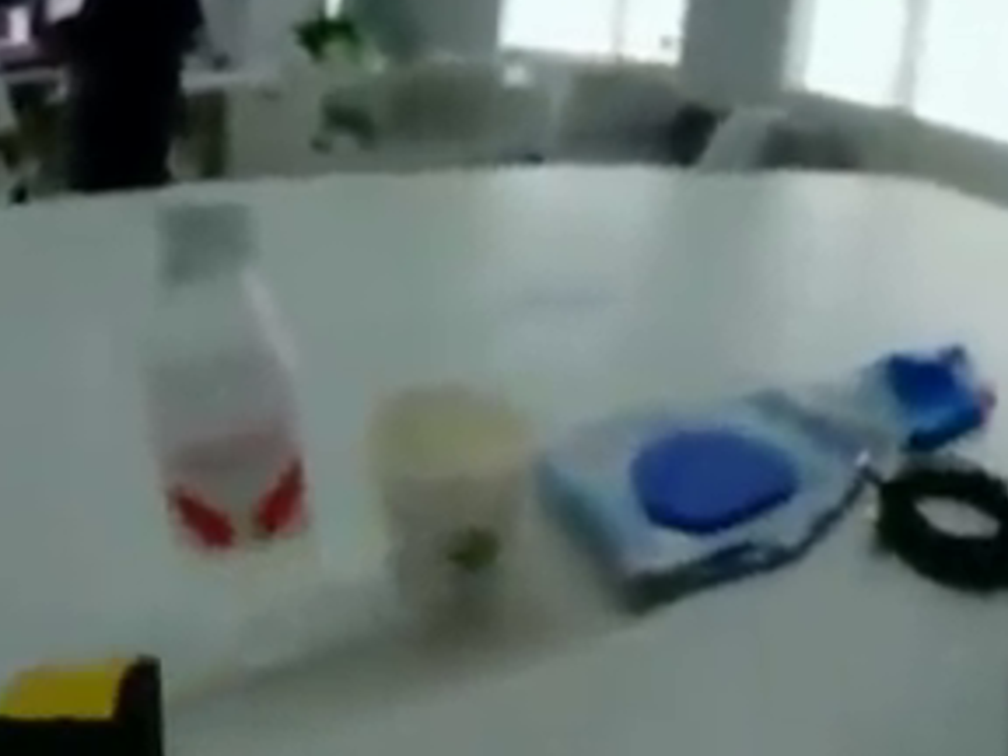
Which side of the paper cup, right or left as the camera sees it, would you poke so that it slides closer to the blue disc? Left.
A person stands across from the camera looking straight at it. To that person, is the paper cup on the right or left side of the blue disc? Right.
